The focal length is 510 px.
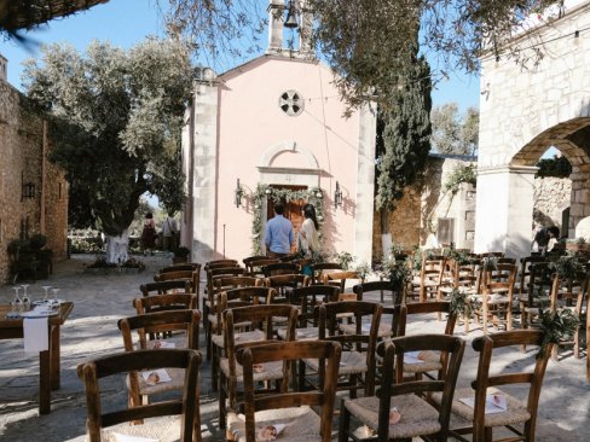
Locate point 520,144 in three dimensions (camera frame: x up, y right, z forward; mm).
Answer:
(1400, 4113, 9248)

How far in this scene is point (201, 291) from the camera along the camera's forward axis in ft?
31.7

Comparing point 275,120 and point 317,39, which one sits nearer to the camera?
point 317,39

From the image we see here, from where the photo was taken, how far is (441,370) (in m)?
3.16

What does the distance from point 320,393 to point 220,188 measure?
1042 centimetres

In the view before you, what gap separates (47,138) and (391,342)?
13.5 m

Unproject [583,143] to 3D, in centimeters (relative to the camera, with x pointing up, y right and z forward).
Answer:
(172, 635, 1113)

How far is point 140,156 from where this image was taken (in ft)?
39.7

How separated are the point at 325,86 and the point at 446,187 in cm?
465

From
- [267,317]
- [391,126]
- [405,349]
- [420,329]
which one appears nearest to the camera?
[405,349]

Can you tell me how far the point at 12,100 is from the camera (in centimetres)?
1092

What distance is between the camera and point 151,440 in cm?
243

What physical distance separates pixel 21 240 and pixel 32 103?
10.6 ft

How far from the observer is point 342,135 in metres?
13.3

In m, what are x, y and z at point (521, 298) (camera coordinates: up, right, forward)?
(-0.94, 2.74, 6.12)

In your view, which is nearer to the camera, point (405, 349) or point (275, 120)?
point (405, 349)

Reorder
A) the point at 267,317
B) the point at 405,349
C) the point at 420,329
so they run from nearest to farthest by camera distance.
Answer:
the point at 405,349
the point at 267,317
the point at 420,329

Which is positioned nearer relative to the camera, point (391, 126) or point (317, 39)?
point (317, 39)

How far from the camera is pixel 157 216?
142ft

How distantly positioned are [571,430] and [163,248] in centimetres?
1777

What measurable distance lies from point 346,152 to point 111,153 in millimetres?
5811

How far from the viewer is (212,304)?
17.0 feet

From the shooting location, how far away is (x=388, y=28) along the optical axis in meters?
5.28
